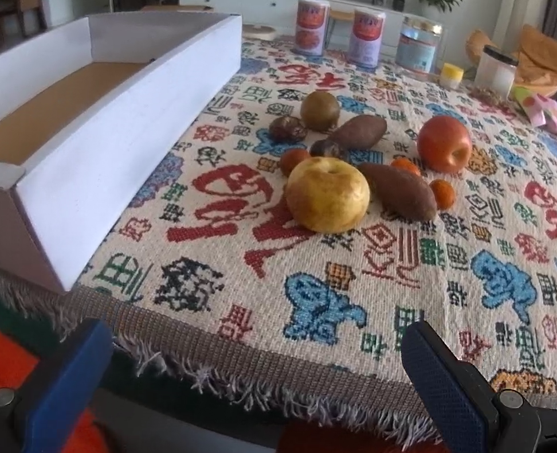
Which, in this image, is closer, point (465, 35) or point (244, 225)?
point (244, 225)

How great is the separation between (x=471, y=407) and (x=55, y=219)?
23.1cm

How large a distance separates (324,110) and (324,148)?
85mm

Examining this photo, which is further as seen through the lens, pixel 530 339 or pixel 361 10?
pixel 361 10

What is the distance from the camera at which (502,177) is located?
1.309 feet

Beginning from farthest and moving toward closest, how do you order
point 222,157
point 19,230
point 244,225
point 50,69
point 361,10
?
point 361,10, point 50,69, point 222,157, point 244,225, point 19,230

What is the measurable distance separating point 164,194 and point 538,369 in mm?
355

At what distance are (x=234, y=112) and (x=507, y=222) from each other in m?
0.357

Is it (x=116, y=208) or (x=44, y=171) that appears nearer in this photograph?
(x=44, y=171)

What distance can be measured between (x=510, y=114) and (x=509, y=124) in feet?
0.227

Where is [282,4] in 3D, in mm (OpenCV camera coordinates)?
(65, -1875, 2574)

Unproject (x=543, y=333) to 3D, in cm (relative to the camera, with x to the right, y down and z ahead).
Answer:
(22.8, 9.1, 22.9)

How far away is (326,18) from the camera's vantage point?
24.28 inches

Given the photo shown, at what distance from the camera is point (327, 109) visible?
39.8 cm

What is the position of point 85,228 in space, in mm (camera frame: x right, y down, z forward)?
(-140, 2, 231)

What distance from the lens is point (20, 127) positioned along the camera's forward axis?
377 mm

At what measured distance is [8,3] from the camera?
8.421 feet

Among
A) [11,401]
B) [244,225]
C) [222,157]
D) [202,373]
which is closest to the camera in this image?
[11,401]

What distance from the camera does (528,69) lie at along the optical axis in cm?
168.7

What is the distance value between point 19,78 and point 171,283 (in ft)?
1.456

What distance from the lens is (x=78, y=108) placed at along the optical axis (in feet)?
1.375

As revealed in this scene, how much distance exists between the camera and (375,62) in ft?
2.114

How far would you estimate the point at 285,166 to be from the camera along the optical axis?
33.2 centimetres
